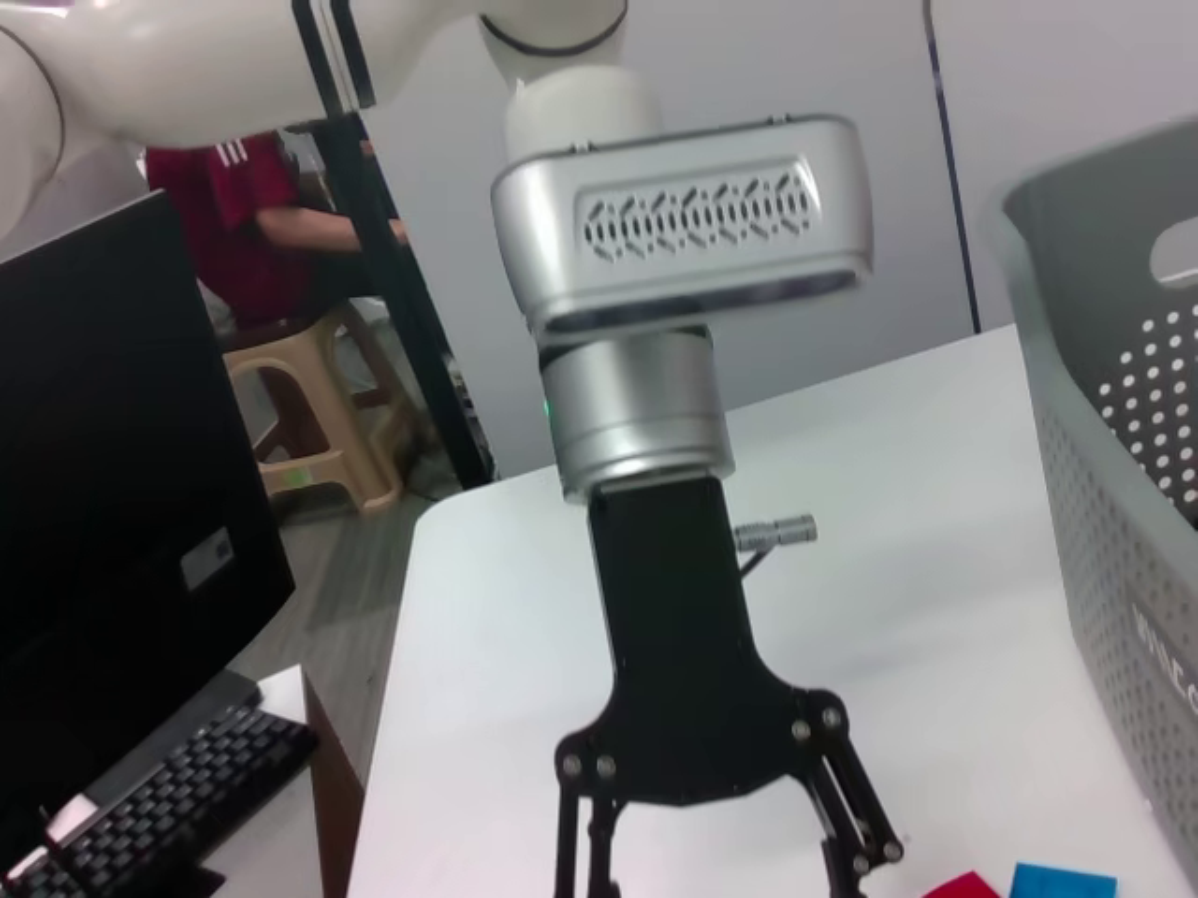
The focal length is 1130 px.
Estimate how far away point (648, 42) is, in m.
0.753
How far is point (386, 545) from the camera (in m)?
2.296
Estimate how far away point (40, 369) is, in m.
0.714
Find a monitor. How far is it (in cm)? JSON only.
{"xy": [113, 507], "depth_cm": 77.8}
